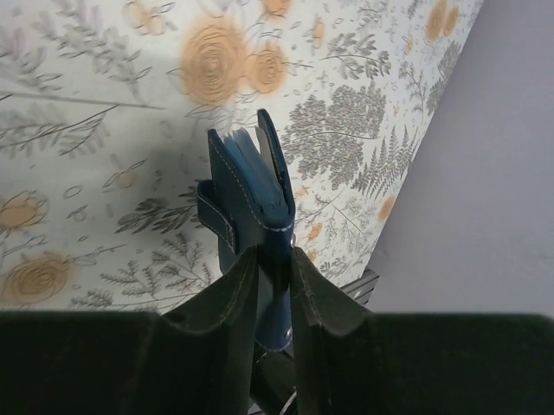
closest to cam between the surface at (108, 229) and the surface at (138, 18)?
a) the surface at (108, 229) b) the surface at (138, 18)
b
Are the camera and the surface at (273, 92) separated by more than 15 inches?
a) No b) Yes
a
How far is the surface at (447, 212) from me, looking through this camera?
a) 42 inches b) 20 inches c) 9 inches
b
